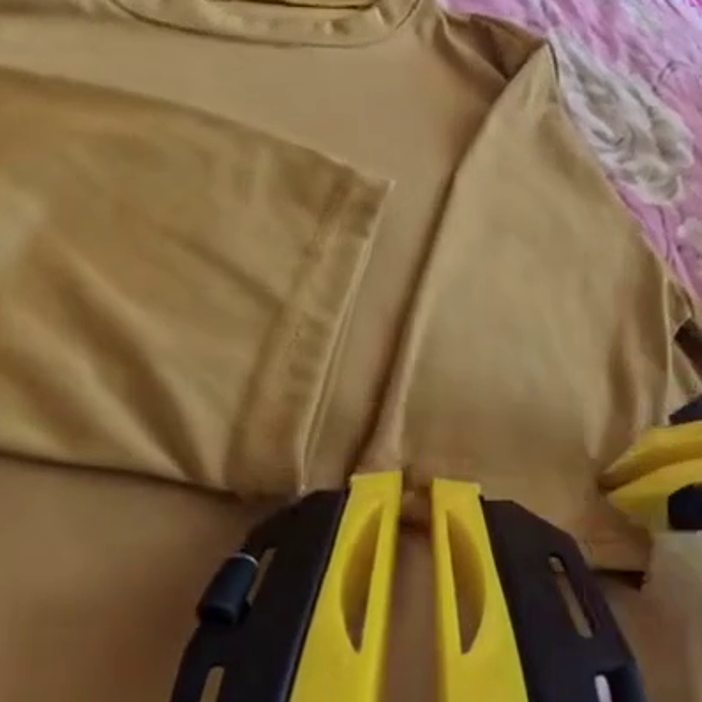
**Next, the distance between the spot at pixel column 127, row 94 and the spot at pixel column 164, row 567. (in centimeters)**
~21.2 cm.

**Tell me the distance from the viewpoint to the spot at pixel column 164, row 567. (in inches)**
~5.8 in.

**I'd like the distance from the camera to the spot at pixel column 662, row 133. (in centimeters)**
~38.3 cm.

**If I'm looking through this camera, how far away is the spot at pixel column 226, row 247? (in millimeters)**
~199 mm.

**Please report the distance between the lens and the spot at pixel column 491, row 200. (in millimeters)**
~264 mm.

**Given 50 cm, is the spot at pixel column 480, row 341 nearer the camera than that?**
Yep.

